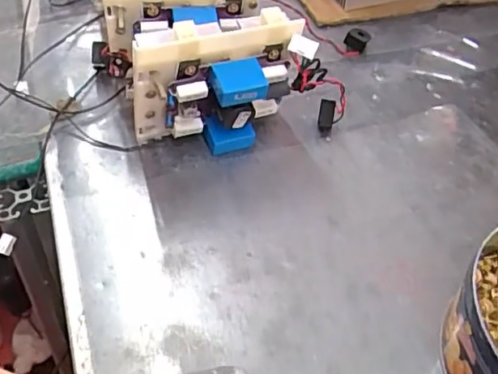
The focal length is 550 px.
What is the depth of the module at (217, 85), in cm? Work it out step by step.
Endpoints: (131, 46), (304, 46)
Real span ≈ 13.4 cm
Span in the image = 304 - 131 = 173 px
Depth = focal length * real span / span in the image = 550 * 13.4 / 173 = 42.6 cm
